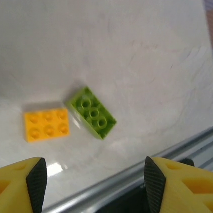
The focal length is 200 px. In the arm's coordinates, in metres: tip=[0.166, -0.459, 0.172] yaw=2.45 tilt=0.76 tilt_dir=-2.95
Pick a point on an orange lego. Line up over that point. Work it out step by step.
Orange lego: pixel (46, 125)
Spot straight below the gripper: (28, 138)
Gap right in the picture: about 0.018 m
Gap up in the picture: about 0.014 m
Picture right, in the arm's axes = (cos(yaw), sin(yaw)) = (cos(2.45), sin(2.45)) = (-0.770, 0.638)
Picture up, in the arm's axes = (-sin(yaw), cos(yaw)) = (-0.638, -0.770)
Move = gap right * picture right + gap up * picture up = 0.018 * (-0.770, 0.638) + 0.014 * (-0.638, -0.770) = (-0.023, 0.001) m
Target = tip + move = (0.166, -0.459) + (-0.023, 0.001) = (0.143, -0.458) m
Distance to move = sqrt((-0.023)^2 + 0.001^2) = 0.023 m
Already lined up (within 0.02 m)? 0.023 >= 0.02, so no
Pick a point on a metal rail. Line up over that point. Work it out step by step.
Metal rail: pixel (177, 147)
Spot straight below the gripper: (28, 138)
Gap right in the picture: about 0.255 m
Gap up in the picture: about -0.033 m
Picture right, in the arm's axes = (cos(yaw), sin(yaw)) = (cos(2.45), sin(2.45)) = (-0.770, 0.638)
Picture up, in the arm's axes = (-sin(yaw), cos(yaw)) = (-0.638, -0.770)
Move = gap right * picture right + gap up * picture up = 0.255 * (-0.770, 0.638) + (-0.033) * (-0.638, -0.770) = (-0.175, 0.188) m
Target = tip + move = (0.166, -0.459) + (-0.175, 0.188) = (-0.009, -0.271) m
Distance to move = sqrt((-0.175)^2 + 0.188^2) = 0.257 m
Already lined up (within 0.02 m)? 0.257 >= 0.02, so no
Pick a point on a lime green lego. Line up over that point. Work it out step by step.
Lime green lego: pixel (91, 111)
Spot straight below the gripper: (28, 138)
Gap right in the picture: about 0.076 m
Gap up in the picture: about 0.029 m
Picture right, in the arm's axes = (cos(yaw), sin(yaw)) = (cos(2.45), sin(2.45)) = (-0.770, 0.638)
Picture up, in the arm's axes = (-sin(yaw), cos(yaw)) = (-0.638, -0.770)
Move = gap right * picture right + gap up * picture up = 0.076 * (-0.770, 0.638) + 0.029 * (-0.638, -0.770) = (-0.077, 0.026) m
Target = tip + move = (0.166, -0.459) + (-0.077, 0.026) = (0.089, -0.433) m
Distance to move = sqrt((-0.077)^2 + 0.026^2) = 0.081 m
Already lined up (within 0.02 m)? 0.081 >= 0.02, so no
